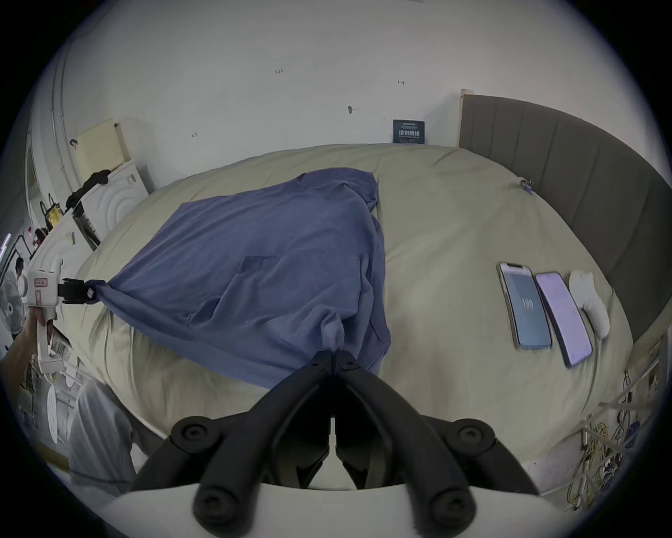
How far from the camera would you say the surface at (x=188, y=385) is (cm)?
Roughly 16.7 cm.

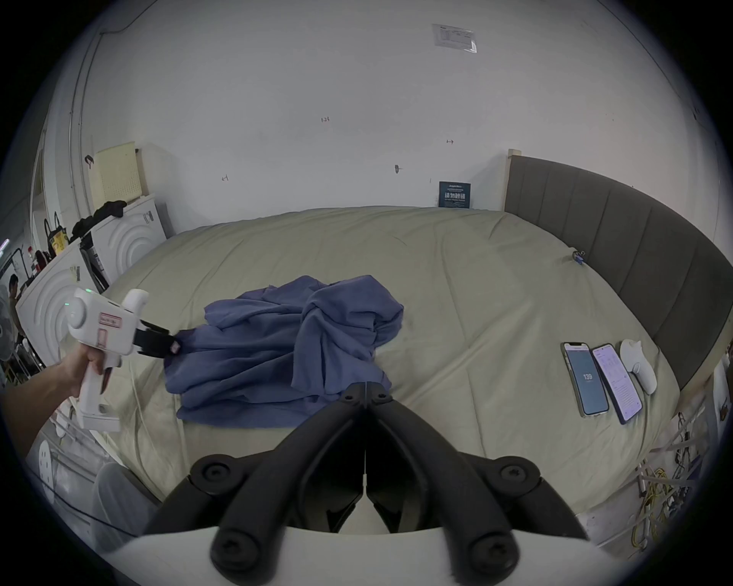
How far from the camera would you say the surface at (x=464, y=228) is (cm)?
Roughly 67.7 cm.

